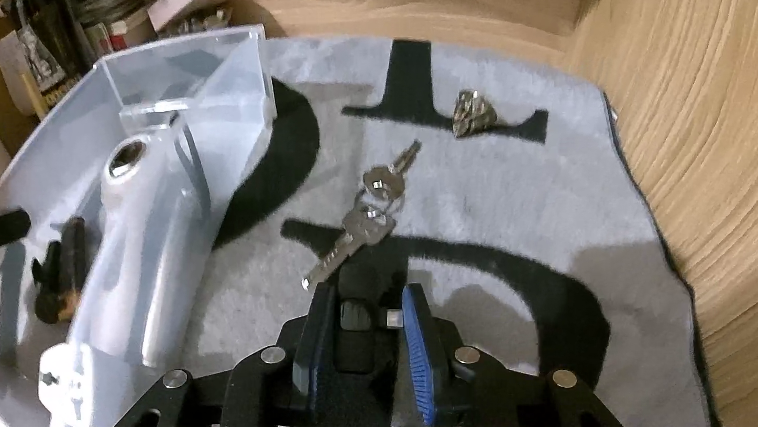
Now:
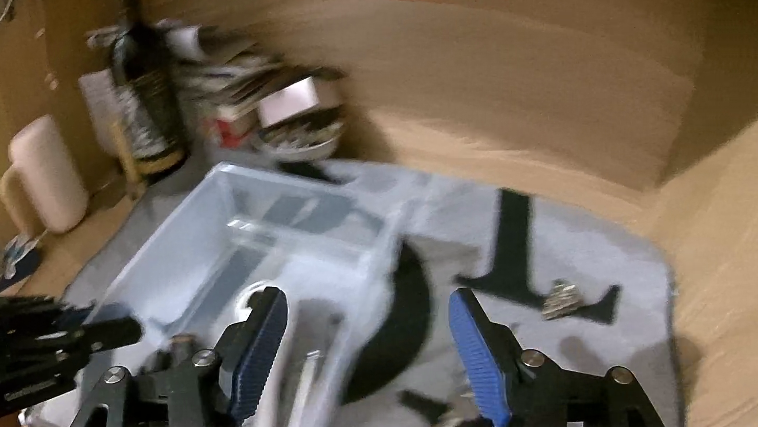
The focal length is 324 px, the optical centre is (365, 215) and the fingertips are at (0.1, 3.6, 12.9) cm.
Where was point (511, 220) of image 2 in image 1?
[407, 60]
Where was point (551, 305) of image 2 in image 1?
[461, 118]
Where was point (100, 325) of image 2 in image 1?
out of view
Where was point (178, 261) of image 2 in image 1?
[72, 159]
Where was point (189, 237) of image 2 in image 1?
[80, 133]
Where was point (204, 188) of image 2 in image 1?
[87, 80]
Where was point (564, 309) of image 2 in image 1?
[477, 120]
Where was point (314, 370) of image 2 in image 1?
[186, 223]
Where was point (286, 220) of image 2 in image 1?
[168, 92]
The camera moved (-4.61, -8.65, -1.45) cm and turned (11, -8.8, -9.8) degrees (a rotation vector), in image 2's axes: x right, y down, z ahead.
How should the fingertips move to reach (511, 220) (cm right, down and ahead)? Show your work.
In image 1: (407, 60)
Lens distortion: too large to triangulate
Depth ≈ 31.5 cm
Right of the camera ≈ 15.2 cm
Down from the camera ≈ 0.5 cm
From the fingertips = (right, down, depth) - fingertips = (15.2, 0.5, 31.5) - (0.1, 3.6, 12.9) = (15.1, -3.1, 18.6) cm
Between the fingers? no
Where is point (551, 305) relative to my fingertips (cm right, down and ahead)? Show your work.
In image 1: (461, 118)
Lens distortion: too large to triangulate
Depth ≈ 22.9 cm
Right of the camera ≈ 15.4 cm
Down from the camera ≈ 7.4 cm
From the fingertips = (right, down, depth) - fingertips = (15.4, 7.4, 22.9) - (0.1, 3.6, 12.9) = (15.3, 3.8, 10.0) cm
Between the fingers? no
